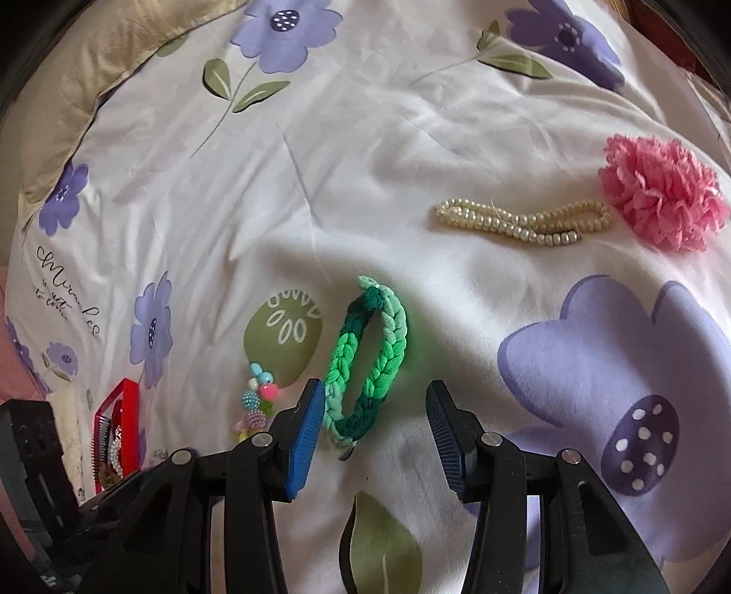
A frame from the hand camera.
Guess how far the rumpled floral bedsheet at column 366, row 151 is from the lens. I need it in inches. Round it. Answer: 9 inches
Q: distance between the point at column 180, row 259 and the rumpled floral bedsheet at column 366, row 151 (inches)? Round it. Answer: 11 inches
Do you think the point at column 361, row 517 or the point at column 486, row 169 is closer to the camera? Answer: The point at column 361, row 517
